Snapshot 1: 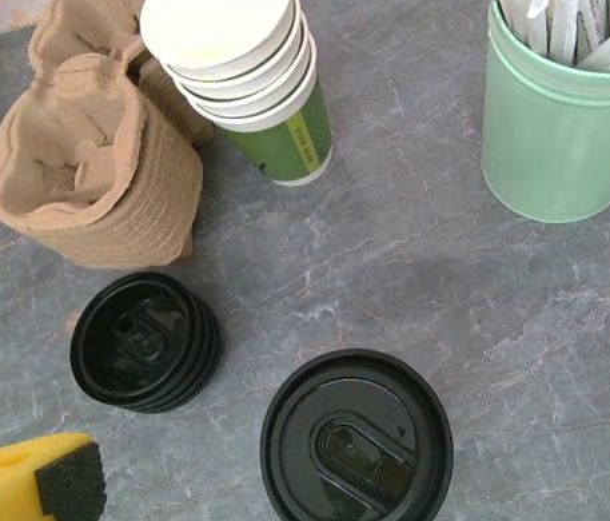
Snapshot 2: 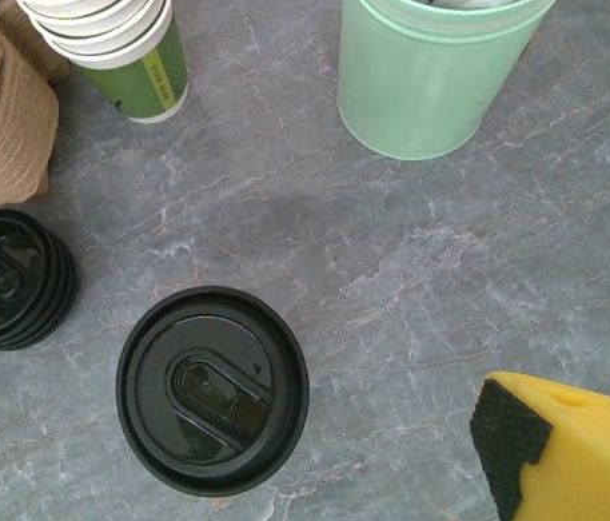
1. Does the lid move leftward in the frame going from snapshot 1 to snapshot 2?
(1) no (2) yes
2
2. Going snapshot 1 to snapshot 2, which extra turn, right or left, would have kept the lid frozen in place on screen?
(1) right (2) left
2
